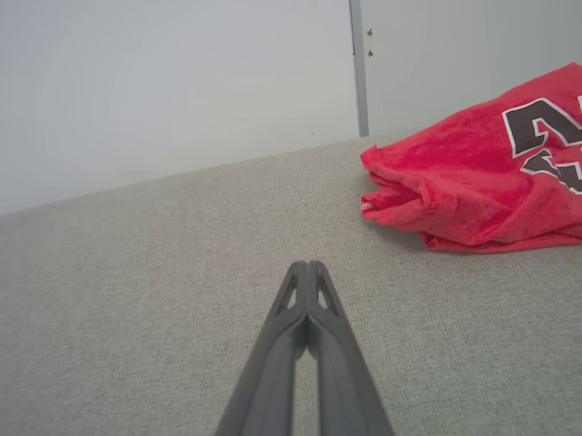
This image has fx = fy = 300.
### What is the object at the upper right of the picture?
red fabric with black-and-white lettering

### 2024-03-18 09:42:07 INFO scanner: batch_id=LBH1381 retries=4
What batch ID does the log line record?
The batch ID in the log line is LBH1381.

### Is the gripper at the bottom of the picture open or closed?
The gripper is closed, with its fingertips together.

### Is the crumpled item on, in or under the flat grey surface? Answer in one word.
On

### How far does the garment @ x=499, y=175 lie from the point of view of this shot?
25.0 centimetres

